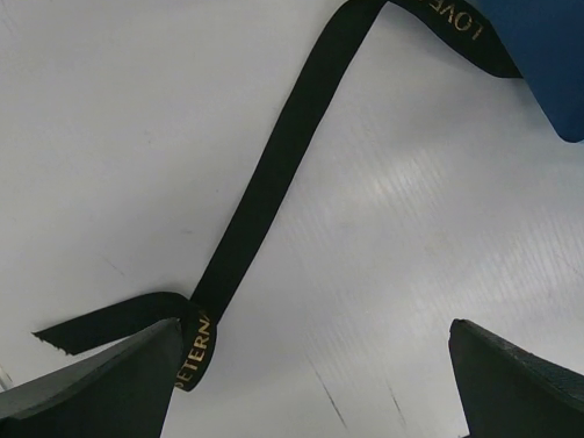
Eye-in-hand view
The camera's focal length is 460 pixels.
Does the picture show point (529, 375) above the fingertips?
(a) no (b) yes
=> (a)
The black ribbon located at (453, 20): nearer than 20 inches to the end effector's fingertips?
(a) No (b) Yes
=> (b)
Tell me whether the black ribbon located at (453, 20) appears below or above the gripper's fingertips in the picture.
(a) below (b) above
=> (b)
